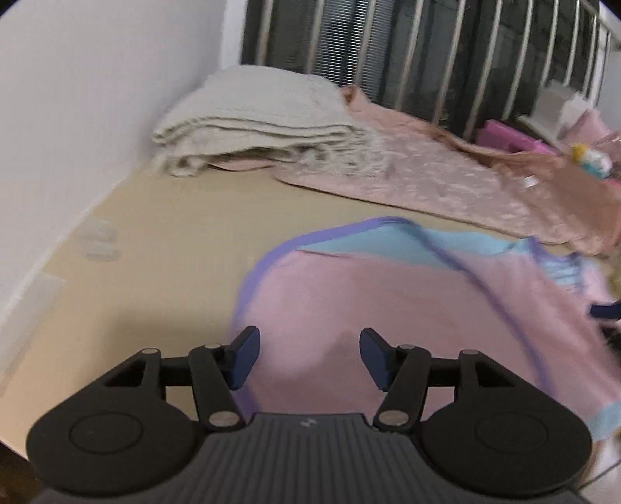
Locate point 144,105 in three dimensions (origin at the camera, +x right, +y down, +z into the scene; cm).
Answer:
(-24.5, -23.5, 33.1)

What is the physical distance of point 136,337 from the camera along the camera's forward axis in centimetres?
15.2

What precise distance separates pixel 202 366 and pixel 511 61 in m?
1.102

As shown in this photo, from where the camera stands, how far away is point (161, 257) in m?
0.213

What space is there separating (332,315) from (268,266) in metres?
0.064

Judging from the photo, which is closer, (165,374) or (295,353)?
(165,374)

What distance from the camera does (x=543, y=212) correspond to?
411 millimetres

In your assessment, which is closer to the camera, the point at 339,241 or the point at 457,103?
the point at 339,241

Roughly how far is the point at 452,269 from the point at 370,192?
0.145 m

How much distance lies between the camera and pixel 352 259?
0.244 m

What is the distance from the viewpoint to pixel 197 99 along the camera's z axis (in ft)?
1.122

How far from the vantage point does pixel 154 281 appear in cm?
19.2

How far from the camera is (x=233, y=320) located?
6.91 inches

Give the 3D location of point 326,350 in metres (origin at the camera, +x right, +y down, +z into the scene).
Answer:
(0.009, 0.052, 0.168)

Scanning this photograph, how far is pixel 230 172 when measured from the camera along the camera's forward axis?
35.9cm

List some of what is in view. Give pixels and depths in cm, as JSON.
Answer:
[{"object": "tan table", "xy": [163, 240], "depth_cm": 23.0}, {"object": "folded cream blanket", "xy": [264, 120], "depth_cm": 33.8}]

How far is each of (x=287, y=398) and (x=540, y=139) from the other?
3.105 feet

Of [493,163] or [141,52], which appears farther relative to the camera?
[493,163]
